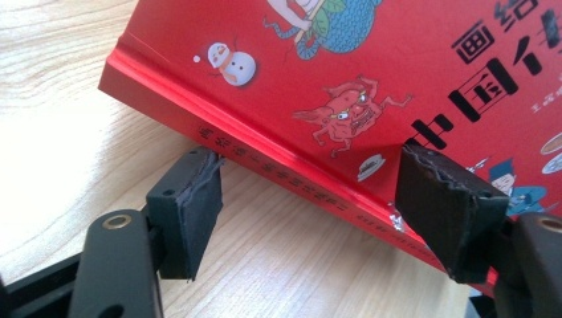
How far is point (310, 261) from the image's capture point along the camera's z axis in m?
0.178

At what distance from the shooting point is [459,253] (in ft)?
0.237

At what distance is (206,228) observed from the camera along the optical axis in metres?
0.086

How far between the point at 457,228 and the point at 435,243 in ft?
0.039

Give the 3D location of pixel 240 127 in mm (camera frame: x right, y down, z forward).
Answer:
(-13, -10, 93)

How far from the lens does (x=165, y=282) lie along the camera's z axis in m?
0.127

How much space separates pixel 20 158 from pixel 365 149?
0.133m

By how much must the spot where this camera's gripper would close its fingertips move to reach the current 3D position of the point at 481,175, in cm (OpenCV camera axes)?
(7.1, 0.5, 0.3)

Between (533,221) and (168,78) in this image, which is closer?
(533,221)

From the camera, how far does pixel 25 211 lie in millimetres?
109

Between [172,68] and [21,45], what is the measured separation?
96 mm

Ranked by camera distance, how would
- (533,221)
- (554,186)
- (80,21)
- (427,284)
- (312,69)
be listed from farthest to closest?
(427,284) > (80,21) > (554,186) > (312,69) > (533,221)

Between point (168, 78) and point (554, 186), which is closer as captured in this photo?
point (168, 78)

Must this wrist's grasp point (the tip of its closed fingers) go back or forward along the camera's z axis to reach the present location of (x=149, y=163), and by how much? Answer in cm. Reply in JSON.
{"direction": "forward", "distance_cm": 3.0}

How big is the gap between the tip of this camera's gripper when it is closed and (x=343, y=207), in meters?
0.023

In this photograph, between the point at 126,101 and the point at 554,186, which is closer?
the point at 126,101

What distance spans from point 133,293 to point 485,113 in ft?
0.361

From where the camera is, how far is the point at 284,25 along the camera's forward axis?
79mm

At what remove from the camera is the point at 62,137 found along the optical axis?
0.406 feet

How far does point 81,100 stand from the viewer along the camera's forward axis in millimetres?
133

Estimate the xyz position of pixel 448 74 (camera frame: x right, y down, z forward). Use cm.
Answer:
(5.1, -2.6, 8.7)

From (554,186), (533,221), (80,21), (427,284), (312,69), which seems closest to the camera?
(533,221)

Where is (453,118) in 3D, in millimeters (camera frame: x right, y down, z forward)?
(58, -13, 95)

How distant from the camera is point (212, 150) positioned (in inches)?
3.79

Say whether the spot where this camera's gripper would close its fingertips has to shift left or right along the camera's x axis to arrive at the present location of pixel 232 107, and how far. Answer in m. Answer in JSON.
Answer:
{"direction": "left", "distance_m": 0.025}

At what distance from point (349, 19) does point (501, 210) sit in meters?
0.061

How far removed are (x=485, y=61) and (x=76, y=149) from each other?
6.21 inches
